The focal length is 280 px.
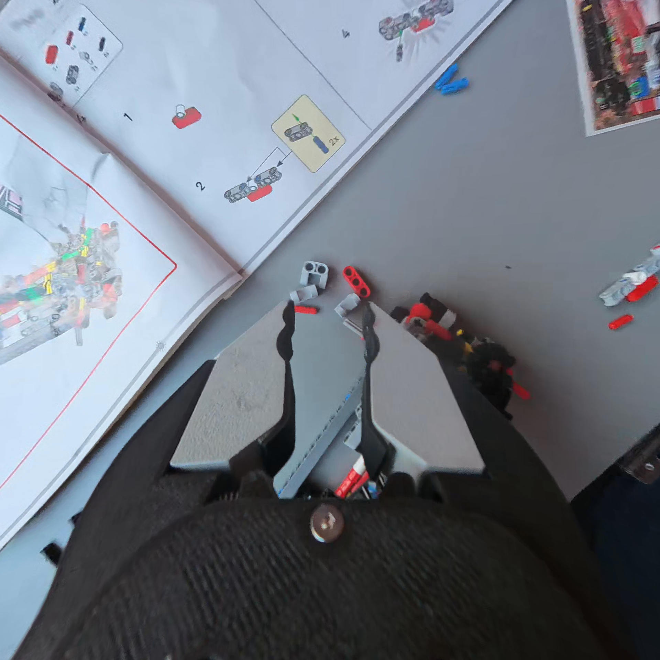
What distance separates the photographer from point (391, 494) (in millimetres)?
57

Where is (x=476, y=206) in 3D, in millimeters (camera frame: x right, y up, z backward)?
(98, 83, -185)

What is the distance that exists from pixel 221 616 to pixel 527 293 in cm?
22.7

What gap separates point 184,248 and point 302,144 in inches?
3.74

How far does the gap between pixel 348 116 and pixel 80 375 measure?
0.736 feet

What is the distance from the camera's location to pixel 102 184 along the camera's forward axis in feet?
0.507

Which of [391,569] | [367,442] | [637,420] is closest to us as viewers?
[391,569]

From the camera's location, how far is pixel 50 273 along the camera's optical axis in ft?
0.522

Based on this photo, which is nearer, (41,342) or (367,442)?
(367,442)

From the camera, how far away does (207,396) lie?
0.080 m

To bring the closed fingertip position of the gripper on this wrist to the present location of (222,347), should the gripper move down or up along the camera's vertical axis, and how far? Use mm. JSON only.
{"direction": "down", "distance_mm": 27}

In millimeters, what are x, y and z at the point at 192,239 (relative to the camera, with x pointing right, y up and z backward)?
(-80, 52, -161)

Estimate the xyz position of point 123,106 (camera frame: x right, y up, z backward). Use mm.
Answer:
(-120, 130, -161)

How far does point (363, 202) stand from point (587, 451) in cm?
24.5

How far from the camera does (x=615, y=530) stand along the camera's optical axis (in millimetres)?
302

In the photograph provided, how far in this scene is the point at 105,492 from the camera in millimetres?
58

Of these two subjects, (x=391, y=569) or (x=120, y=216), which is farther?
(x=120, y=216)

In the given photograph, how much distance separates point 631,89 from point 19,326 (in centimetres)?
41.3

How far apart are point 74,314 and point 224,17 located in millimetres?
193

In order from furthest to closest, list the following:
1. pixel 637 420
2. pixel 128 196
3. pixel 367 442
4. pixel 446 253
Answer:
pixel 637 420 > pixel 446 253 > pixel 128 196 > pixel 367 442

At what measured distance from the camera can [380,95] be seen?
6.75 inches

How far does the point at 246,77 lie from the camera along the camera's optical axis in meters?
0.164

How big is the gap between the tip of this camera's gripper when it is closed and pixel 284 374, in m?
0.072

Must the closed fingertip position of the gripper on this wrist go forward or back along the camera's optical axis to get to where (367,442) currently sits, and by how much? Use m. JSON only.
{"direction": "back", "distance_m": 0.077}

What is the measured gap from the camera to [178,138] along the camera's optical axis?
0.540ft

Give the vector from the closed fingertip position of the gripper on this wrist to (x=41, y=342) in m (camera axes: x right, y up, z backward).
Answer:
(-0.169, -0.022, -0.010)

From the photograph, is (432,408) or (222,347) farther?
(222,347)
